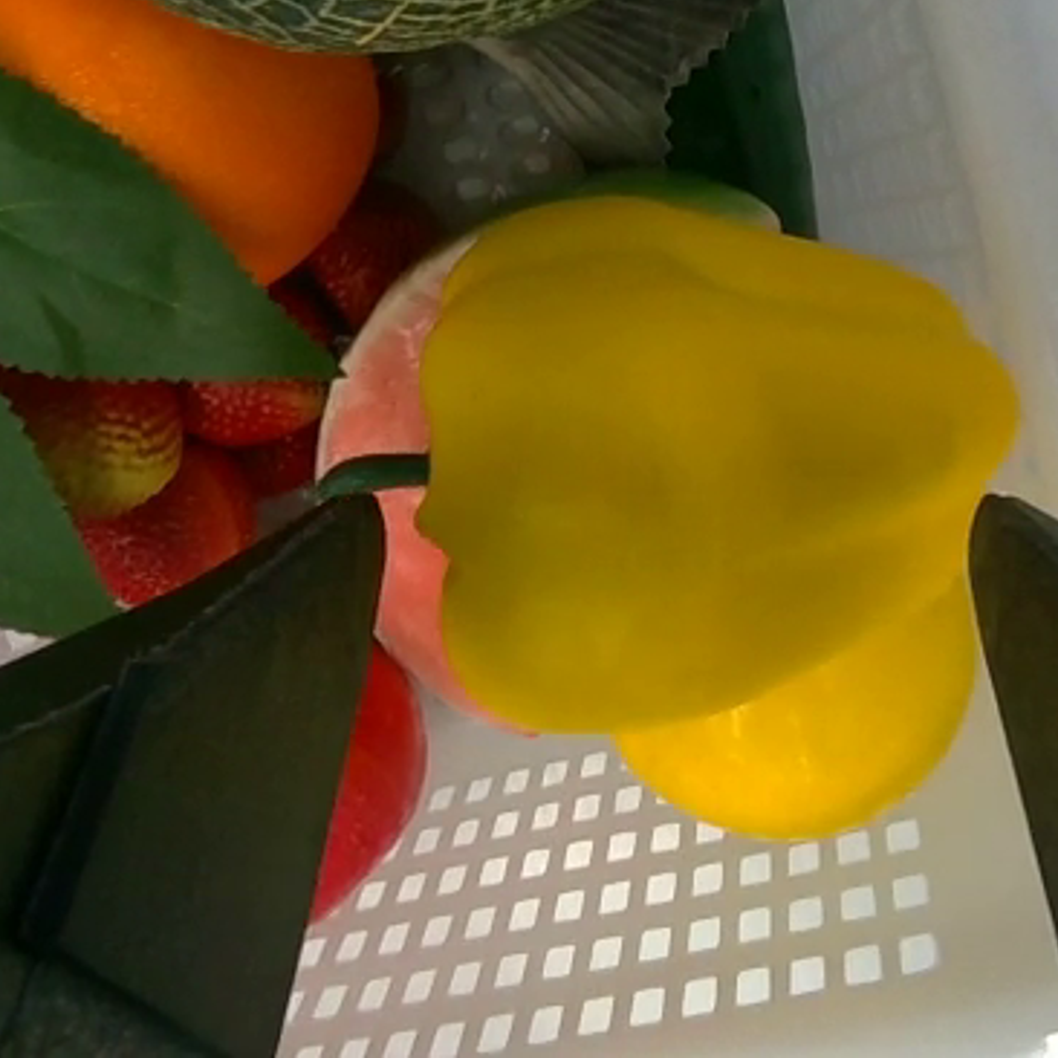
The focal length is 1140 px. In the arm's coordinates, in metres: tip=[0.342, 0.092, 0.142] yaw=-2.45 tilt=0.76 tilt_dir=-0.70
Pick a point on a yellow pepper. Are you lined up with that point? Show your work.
Yellow pepper: at (721, 437)
Spot straight below the gripper: (671, 524)
Error right in the image ≈ 0.007 m
Error up in the image ≈ 0.013 m
Image right, in the arm's axes = (cos(yaw), sin(yaw)) = (cos(-2.45), sin(-2.45)) = (-0.770, -0.638)
Image up, in the arm's axes = (-sin(yaw), cos(yaw)) = (0.638, -0.770)
Move = error right · image right + error up · image up = 0.007 · (-0.770, -0.638) + 0.013 · (0.638, -0.770) = (0.003, -0.014) m
Goal = tip + move = (0.342, 0.092) + (0.003, -0.014) = (0.345, 0.078) m
Distance to move = √(0.003² + (-0.014)²) = 0.014 m
Lined up (within 0.02 m)? 0.014 < 0.02, so yes
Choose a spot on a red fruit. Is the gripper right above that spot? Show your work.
Red fruit: at (195, 524)
Spot straight below the gripper: (671, 524)
Error right in the image ≈ -0.106 m
Error up in the image ≈ -0.018 m
Image right, in the arm's axes = (cos(yaw), sin(yaw)) = (cos(-2.45), sin(-2.45)) = (-0.770, -0.638)
Image up, in the arm's axes = (-sin(yaw), cos(yaw)) = (0.638, -0.770)
Move = error right · image right + error up · image up = -0.106 · (-0.770, -0.638) + (-0.018) · (0.638, -0.770) = (0.070, 0.081) m
Goal = tip + move = (0.342, 0.092) + (0.070, 0.081) = (0.412, 0.173) m
Distance to move = √(0.070² + 0.081²) = 0.107 m
Lined up (within 0.02 m)? 0.107 ≥ 0.02, so no
